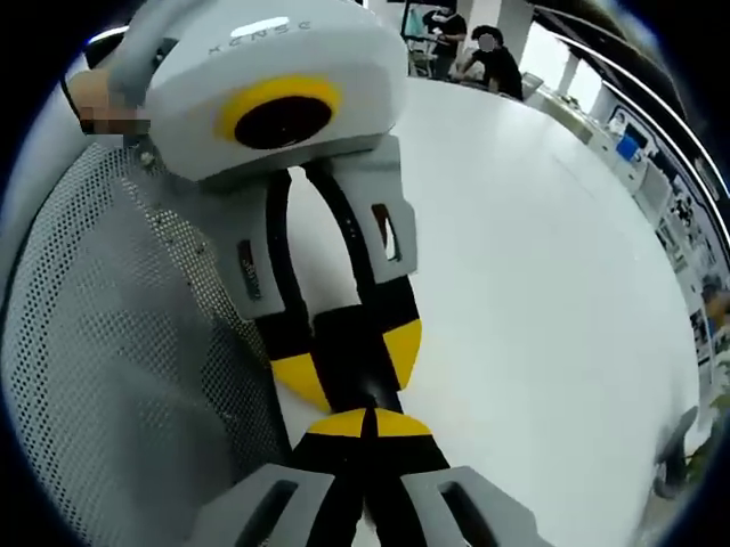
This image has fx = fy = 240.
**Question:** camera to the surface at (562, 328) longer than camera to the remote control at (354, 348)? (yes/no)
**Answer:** Yes.

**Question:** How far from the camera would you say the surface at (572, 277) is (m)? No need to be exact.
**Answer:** 0.20 metres.

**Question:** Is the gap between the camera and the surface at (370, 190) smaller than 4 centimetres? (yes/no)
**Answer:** No.

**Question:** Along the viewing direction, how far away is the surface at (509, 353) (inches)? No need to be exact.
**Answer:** 6 inches.

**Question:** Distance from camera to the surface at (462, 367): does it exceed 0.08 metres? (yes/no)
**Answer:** Yes.

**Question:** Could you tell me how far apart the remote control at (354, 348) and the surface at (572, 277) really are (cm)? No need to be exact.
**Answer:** 25 centimetres.

